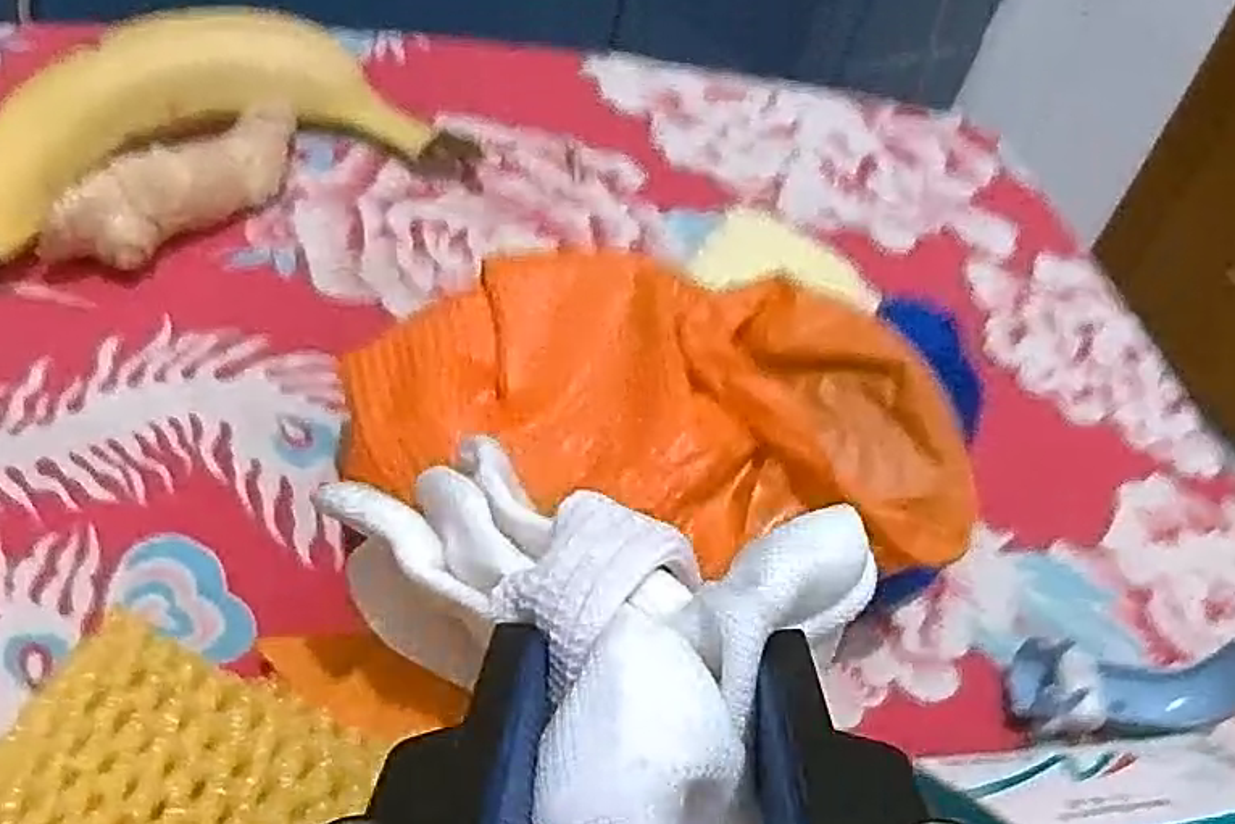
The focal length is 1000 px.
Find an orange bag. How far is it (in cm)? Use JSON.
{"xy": [666, 394], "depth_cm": 19.6}
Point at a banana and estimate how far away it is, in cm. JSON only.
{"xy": [166, 104], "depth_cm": 26.7}
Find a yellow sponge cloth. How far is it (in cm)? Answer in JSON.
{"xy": [150, 781], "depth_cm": 13.7}
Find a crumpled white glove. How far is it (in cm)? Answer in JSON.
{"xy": [634, 668], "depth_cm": 10.9}
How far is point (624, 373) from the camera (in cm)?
19.8
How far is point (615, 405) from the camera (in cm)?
19.3
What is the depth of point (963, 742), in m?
0.212
